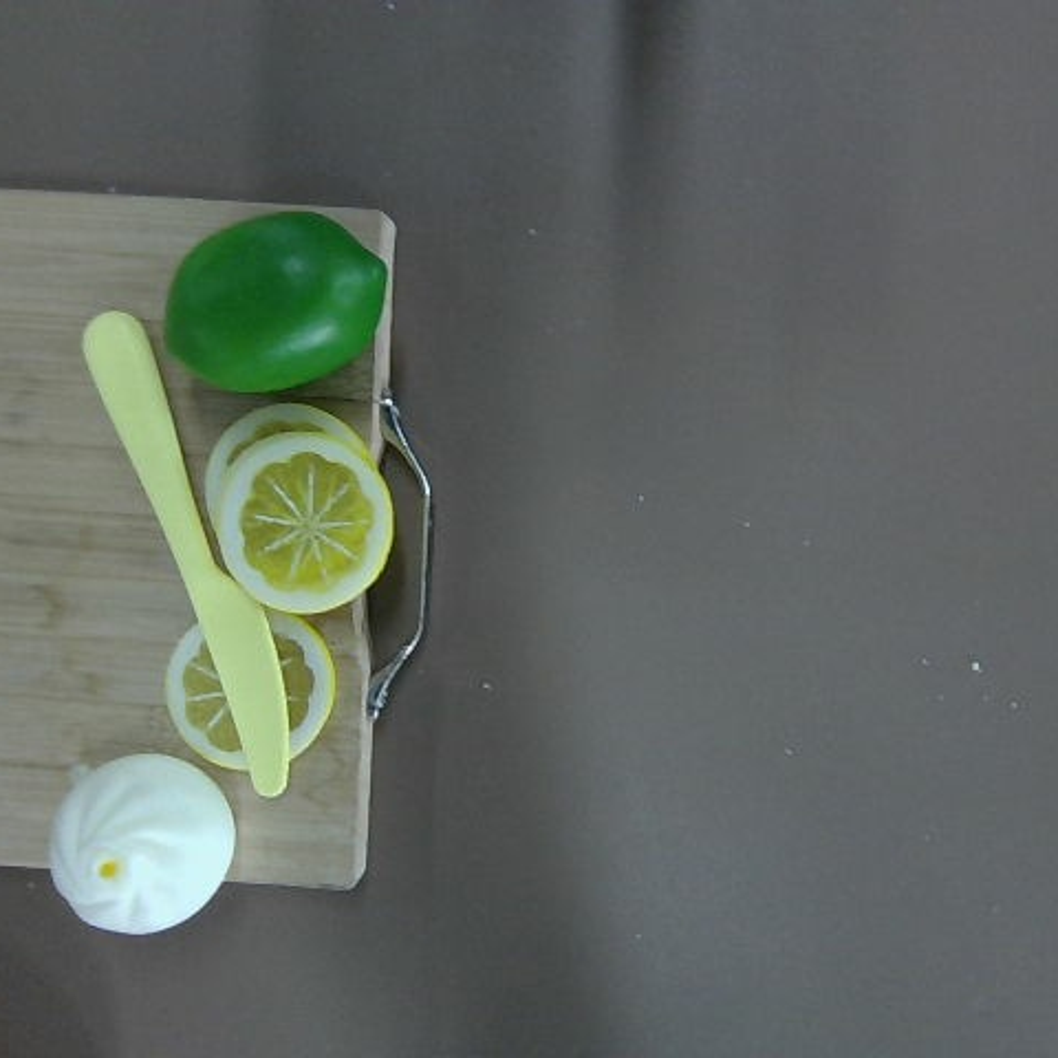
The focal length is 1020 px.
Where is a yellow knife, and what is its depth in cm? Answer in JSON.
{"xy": [190, 532], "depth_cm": 34.3}
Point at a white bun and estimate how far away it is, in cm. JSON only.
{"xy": [144, 843], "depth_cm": 32.4}
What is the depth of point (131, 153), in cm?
35.8
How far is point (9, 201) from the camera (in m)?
0.345
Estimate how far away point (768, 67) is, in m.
0.352
